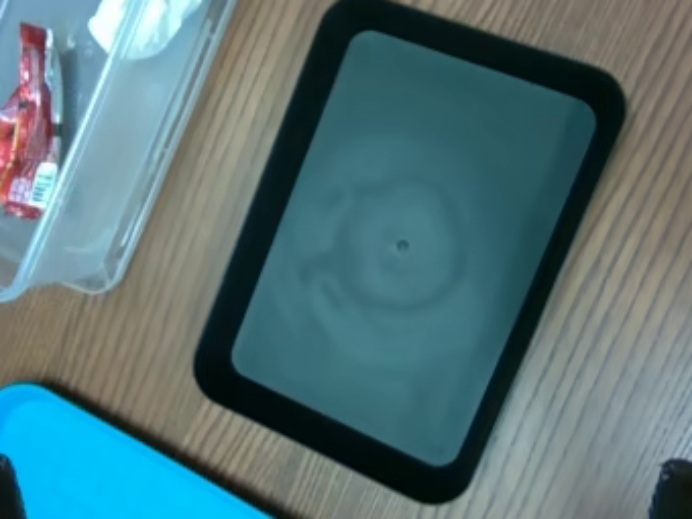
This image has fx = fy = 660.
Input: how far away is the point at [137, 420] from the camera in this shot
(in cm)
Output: About 47.7 cm.
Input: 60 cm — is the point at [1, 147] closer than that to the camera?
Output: yes
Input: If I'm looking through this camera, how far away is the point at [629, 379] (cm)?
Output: Roughly 40.5 cm.
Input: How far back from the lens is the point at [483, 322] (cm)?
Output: About 42.0 cm from the camera.
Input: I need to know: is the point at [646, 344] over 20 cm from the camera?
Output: yes
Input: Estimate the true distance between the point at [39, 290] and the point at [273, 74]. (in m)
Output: About 0.239 m.
